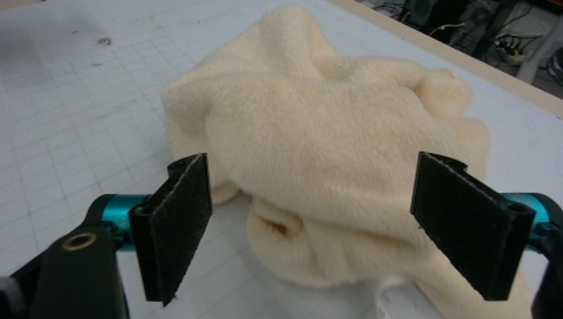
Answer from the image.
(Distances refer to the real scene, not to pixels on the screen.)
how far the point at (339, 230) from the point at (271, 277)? 2.7 inches
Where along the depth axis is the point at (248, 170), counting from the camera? 5.6 inches
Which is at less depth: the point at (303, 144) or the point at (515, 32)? the point at (303, 144)
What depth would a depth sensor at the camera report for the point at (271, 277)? 7.3 inches
